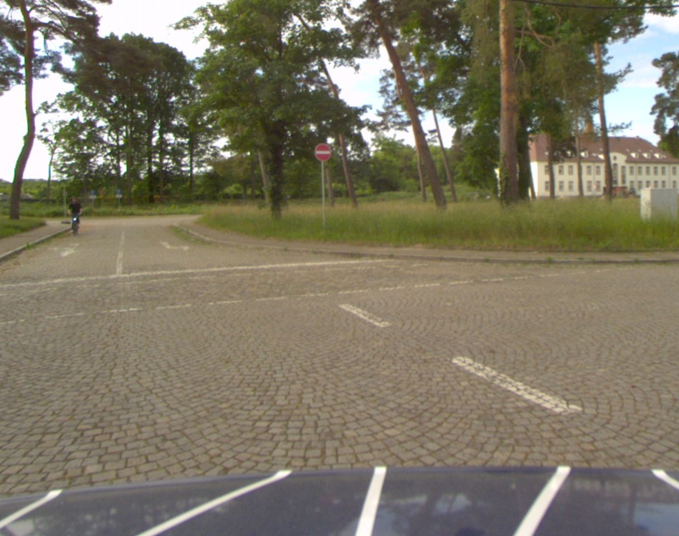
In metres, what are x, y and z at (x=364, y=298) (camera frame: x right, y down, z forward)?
(0.48, 0.47, 9.27)

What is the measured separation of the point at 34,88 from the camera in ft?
108

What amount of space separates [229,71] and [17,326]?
561 inches

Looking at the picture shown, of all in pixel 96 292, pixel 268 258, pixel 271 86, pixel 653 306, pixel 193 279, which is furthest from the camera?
pixel 271 86

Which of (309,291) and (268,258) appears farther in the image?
(268,258)

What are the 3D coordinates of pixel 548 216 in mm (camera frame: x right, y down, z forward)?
(6058, -1492, 14964)

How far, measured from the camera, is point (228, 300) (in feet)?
31.0

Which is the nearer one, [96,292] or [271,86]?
[96,292]

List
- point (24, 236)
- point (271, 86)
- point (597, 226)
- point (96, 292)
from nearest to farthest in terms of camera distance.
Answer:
point (96, 292) < point (597, 226) < point (271, 86) < point (24, 236)

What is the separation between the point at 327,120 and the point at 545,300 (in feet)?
54.7

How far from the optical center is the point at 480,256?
47.1 ft

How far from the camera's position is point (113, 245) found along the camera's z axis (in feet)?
69.0

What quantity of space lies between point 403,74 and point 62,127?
5123 centimetres

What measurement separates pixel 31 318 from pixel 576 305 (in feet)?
26.9

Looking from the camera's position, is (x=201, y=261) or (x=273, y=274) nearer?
(x=273, y=274)

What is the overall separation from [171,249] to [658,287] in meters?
15.0

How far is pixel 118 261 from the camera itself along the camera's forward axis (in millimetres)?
15692

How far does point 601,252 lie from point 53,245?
66.0 ft

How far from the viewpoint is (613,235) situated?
1404cm

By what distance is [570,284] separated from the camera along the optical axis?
33.1 ft

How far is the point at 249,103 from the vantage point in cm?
2253

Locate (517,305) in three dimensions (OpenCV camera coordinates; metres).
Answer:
(2.80, 0.55, 8.34)

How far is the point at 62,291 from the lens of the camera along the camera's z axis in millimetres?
11107
